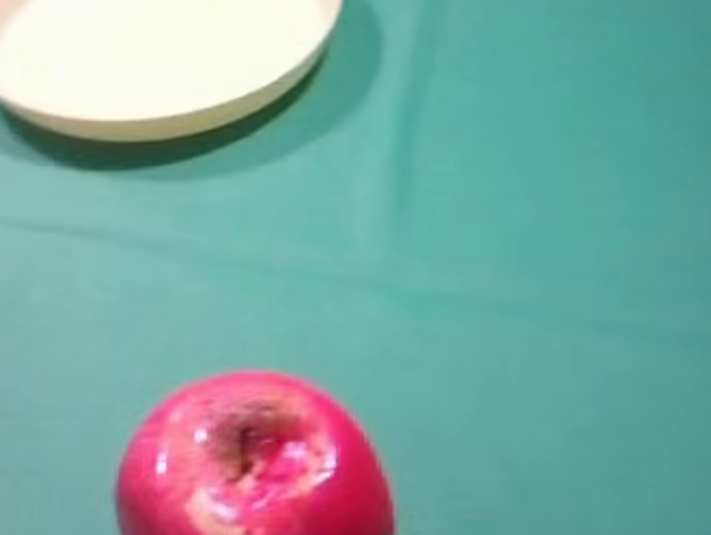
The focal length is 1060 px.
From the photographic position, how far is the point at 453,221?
437mm

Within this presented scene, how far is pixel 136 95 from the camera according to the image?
49.9cm

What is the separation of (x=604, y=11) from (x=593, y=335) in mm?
207

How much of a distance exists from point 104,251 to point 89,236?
0.039 ft

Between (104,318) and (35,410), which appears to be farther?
(104,318)

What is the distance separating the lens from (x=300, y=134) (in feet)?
1.574

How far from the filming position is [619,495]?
0.347 meters

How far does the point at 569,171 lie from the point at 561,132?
0.025 metres

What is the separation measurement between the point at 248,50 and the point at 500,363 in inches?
8.67

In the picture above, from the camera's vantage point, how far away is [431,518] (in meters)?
0.344

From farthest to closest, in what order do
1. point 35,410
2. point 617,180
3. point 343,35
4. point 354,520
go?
point 343,35, point 617,180, point 35,410, point 354,520

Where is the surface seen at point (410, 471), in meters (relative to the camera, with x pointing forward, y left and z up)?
(0.356, -0.019, -0.069)

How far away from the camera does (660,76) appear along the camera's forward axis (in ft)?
1.625

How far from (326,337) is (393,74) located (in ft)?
0.530

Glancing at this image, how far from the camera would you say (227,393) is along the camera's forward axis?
0.972 ft

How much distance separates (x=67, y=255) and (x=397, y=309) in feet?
0.455

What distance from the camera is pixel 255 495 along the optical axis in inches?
10.81

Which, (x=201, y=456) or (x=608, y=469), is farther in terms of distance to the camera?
(x=608, y=469)

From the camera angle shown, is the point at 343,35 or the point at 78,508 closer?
the point at 78,508

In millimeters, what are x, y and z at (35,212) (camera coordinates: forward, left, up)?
(454, 137, 23)

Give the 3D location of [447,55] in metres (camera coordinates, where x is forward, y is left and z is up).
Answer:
(0.515, -0.043, 0.101)

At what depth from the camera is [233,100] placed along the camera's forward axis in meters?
0.464

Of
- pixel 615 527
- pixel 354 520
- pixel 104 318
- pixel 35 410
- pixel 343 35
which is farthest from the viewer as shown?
pixel 343 35
